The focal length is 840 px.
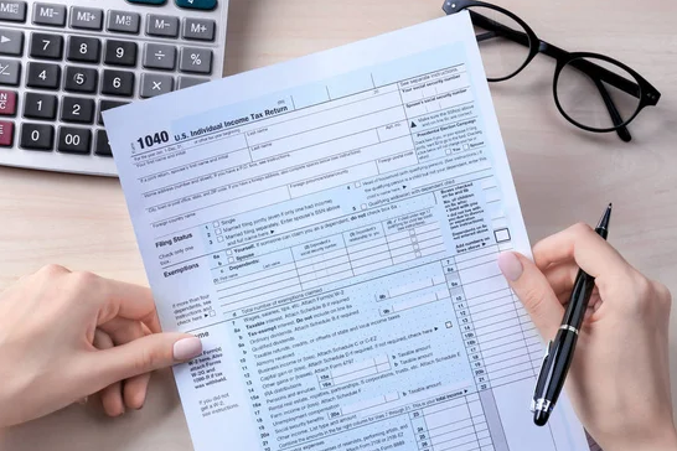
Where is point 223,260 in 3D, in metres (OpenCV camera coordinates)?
(-0.09, 0.03, 0.67)

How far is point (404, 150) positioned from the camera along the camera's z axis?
68 centimetres

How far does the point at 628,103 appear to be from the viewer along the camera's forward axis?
760mm

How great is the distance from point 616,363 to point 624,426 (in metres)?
0.05

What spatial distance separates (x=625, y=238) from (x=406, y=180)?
0.69 feet

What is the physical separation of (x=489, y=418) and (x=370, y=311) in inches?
5.1

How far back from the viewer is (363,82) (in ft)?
2.24

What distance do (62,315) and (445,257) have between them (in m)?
0.31

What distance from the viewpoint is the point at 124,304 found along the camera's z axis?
68 centimetres

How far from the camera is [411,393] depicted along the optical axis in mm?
681

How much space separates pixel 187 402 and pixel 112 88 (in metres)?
0.27

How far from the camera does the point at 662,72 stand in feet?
2.49

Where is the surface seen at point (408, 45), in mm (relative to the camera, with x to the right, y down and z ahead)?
(56, -146, 681)

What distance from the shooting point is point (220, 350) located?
67 centimetres

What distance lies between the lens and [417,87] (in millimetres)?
684

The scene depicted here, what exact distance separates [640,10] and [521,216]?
23 cm

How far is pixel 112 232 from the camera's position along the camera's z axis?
723 millimetres

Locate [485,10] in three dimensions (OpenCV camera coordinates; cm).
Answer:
(13, -19, 76)
